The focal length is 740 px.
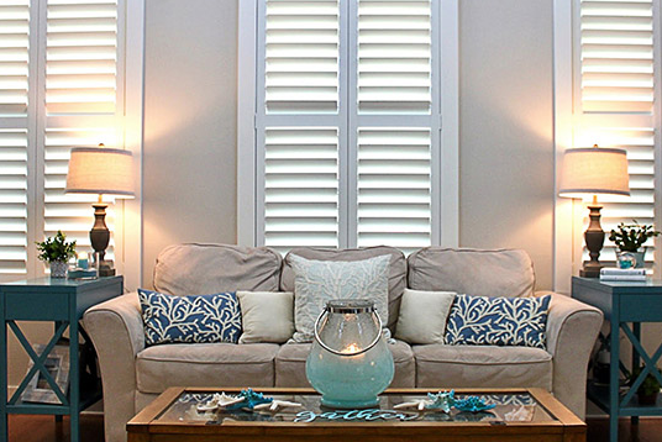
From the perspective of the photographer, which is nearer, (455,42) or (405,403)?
(405,403)

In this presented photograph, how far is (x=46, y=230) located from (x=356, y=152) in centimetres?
180

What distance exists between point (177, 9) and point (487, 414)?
9.60ft

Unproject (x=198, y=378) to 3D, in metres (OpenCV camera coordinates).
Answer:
(-0.58, 0.69, 3.24)

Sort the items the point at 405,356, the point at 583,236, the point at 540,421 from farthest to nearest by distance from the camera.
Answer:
1. the point at 583,236
2. the point at 405,356
3. the point at 540,421

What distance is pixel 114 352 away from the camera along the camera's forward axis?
330 cm

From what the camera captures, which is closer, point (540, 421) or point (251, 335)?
point (540, 421)

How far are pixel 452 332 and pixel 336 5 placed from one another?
1924 millimetres

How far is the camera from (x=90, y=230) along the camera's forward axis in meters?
3.99

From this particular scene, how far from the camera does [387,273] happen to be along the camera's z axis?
369 centimetres

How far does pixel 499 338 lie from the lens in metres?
3.40

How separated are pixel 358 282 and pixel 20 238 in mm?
1984

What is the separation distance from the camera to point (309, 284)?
11.8 feet

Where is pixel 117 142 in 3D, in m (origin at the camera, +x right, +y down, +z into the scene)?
(-1.20, -0.44, 4.14)

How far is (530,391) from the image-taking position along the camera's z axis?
264cm

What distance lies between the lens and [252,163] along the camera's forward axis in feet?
13.4

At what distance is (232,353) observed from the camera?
3281 millimetres

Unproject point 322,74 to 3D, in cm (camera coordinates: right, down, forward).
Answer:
(-5, -82, 412)

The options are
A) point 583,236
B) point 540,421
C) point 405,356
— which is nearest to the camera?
point 540,421

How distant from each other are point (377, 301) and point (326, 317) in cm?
117

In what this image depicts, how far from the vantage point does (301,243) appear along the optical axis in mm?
4105

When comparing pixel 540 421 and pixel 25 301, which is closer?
pixel 540 421

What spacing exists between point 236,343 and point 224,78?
1.55 m
